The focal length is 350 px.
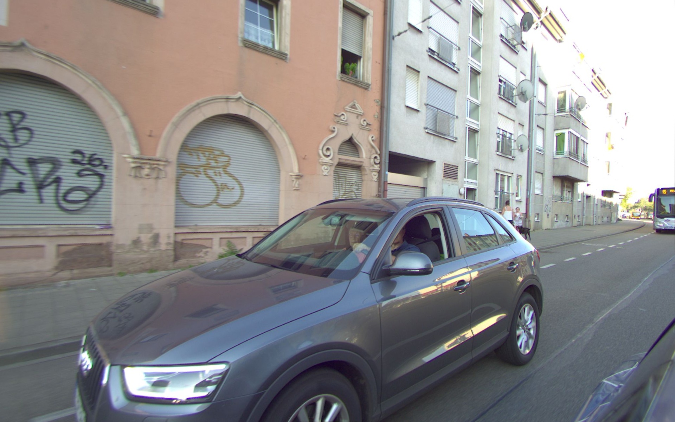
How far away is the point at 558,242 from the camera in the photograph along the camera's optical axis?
46.2 feet

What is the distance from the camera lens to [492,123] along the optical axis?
53.8 feet

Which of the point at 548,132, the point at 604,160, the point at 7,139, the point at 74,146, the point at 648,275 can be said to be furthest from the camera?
the point at 604,160

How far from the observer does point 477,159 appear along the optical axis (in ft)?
54.3

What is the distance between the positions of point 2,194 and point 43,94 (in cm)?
174

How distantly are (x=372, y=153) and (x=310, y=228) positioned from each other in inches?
301

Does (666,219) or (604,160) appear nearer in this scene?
(666,219)

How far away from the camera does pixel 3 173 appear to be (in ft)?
18.7

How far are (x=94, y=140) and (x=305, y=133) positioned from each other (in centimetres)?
463

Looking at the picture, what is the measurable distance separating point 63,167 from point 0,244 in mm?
1506

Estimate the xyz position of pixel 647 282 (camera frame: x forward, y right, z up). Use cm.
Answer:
(702, 633, -146)

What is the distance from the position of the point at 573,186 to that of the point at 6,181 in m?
31.7

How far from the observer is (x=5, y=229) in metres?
5.58

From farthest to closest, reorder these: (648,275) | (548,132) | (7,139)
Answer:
(548,132), (648,275), (7,139)

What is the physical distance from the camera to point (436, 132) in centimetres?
1319

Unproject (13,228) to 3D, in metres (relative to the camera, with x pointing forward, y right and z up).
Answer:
(5.64, -5.16, -0.34)

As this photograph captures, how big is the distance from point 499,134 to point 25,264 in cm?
1876

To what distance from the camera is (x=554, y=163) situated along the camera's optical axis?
22839mm

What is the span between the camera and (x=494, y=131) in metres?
16.6

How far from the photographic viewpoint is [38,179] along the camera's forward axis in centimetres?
599

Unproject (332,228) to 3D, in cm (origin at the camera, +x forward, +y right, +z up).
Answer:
(284, 0, -17)

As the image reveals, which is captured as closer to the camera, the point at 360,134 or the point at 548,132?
the point at 360,134

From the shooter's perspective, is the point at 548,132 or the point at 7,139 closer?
the point at 7,139
